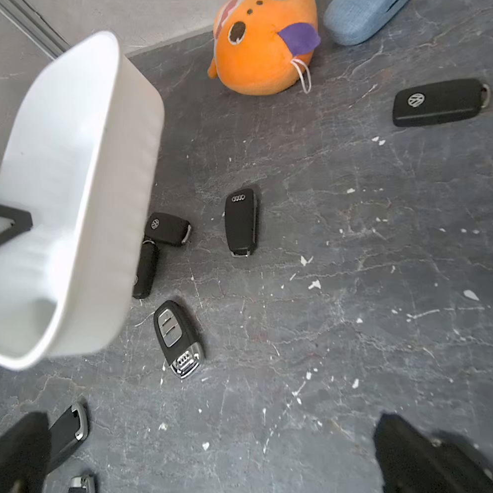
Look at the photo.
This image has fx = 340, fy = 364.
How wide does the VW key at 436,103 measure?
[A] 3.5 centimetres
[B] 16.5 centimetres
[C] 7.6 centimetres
A
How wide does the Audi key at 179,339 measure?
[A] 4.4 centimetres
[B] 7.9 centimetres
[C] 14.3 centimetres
A
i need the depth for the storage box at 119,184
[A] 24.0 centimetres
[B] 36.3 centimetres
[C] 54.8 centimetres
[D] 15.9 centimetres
A
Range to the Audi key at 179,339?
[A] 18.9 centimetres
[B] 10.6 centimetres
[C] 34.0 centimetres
C
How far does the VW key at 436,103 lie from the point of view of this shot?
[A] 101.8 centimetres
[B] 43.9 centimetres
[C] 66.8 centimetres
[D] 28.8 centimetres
D
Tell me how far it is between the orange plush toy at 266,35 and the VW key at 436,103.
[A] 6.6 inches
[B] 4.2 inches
A
